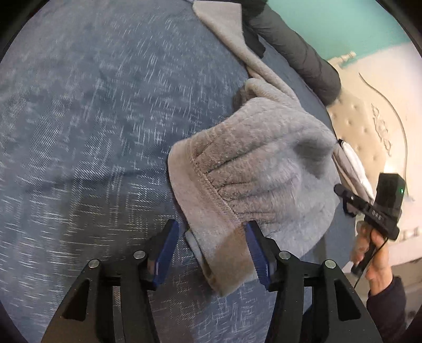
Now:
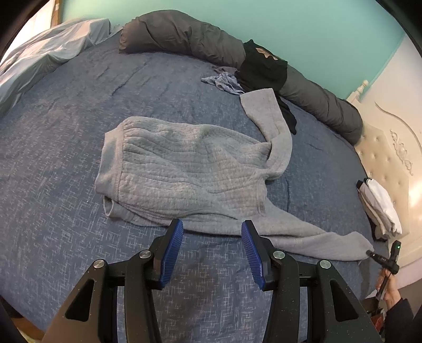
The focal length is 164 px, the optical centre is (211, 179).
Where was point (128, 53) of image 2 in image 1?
out of view
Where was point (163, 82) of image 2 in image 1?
out of view
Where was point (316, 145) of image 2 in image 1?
[287, 81]
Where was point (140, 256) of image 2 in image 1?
on the gripper
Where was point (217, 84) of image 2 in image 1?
out of view
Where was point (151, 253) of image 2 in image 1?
on the gripper
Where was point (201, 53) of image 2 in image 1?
out of view
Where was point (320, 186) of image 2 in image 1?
hidden
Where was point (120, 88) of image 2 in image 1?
out of view
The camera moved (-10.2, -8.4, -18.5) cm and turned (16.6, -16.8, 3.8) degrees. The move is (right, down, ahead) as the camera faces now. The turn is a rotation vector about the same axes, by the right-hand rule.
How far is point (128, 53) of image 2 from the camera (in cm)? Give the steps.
Match in image 1: out of view, so can't triangulate
Depth by eye ≈ 50.5 cm
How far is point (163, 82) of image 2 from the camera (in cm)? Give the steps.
Match in image 1: out of view, so can't triangulate
Depth by eye ≈ 46.2 cm
